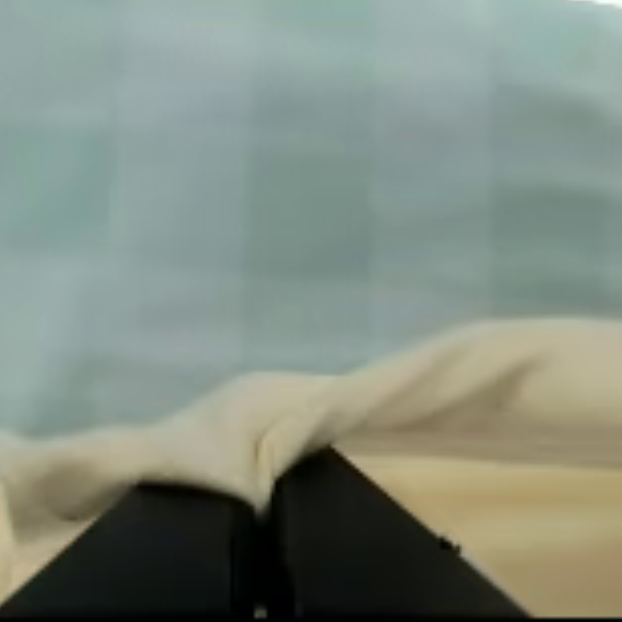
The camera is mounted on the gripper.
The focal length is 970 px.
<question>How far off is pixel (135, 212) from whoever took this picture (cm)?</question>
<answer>~28.5 cm</answer>
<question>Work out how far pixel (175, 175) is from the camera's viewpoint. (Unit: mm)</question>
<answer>~290 mm</answer>
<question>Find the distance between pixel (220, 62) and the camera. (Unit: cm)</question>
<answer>~30.2 cm</answer>
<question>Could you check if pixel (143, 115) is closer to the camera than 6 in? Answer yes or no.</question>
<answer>no</answer>
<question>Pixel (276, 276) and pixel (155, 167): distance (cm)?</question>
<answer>~4.9 cm</answer>
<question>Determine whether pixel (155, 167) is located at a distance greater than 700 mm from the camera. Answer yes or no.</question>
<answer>no</answer>
